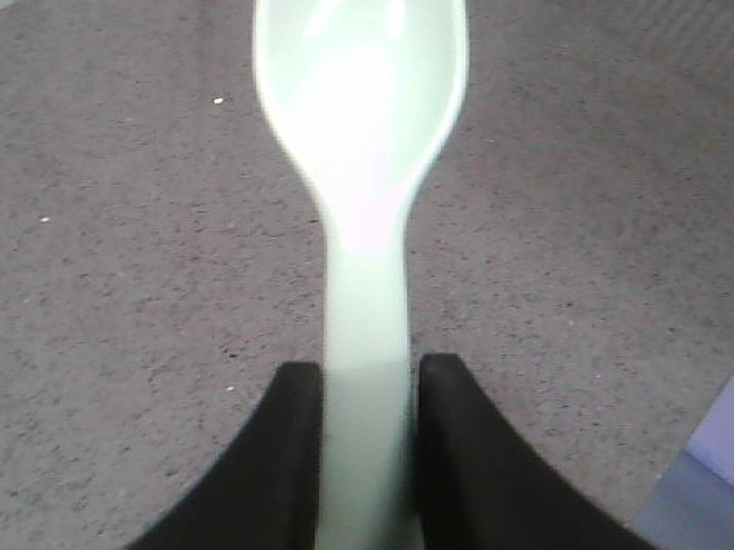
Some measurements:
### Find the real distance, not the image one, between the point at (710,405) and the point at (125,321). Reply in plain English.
The real-world distance between the point at (710,405) and the point at (125,321) is approximately 36.6 cm.

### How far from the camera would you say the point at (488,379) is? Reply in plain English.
The point at (488,379) appears at a camera distance of 47.4 cm.

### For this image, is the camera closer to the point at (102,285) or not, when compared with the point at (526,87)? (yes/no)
Yes

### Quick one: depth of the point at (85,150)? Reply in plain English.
The range from the camera to the point at (85,150) is 56.7 cm.

